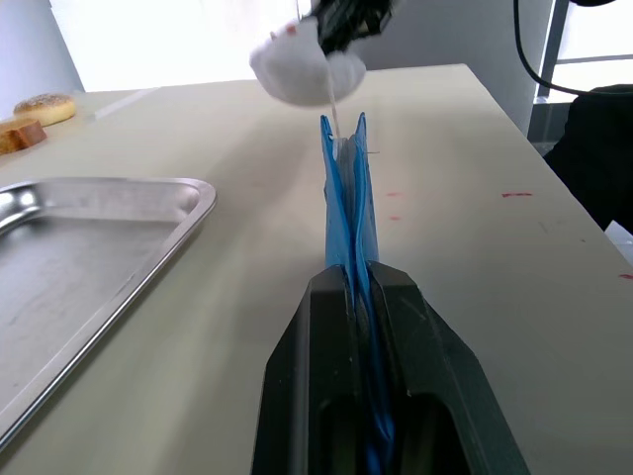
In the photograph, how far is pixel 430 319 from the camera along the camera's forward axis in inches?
2.76

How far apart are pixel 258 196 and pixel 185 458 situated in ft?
0.695

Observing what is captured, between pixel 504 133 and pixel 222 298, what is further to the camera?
pixel 504 133

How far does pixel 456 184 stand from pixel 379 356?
0.259 metres

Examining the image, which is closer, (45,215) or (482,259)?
(482,259)

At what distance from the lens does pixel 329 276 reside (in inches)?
3.30

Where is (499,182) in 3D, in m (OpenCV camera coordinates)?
(0.140, -0.042, 0.295)

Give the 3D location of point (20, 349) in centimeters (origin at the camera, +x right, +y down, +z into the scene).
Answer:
(-15.3, 5.8, 19.7)

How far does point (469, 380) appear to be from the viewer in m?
0.062

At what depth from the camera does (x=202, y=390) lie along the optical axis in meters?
0.170

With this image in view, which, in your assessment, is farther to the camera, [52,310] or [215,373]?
[52,310]

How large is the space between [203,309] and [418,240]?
135 millimetres

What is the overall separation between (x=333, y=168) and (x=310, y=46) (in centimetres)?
17.3

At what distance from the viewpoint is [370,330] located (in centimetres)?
7.4

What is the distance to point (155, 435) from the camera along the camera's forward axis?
15.5cm

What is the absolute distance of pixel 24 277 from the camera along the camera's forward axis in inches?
10.05

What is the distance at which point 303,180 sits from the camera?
0.336 m
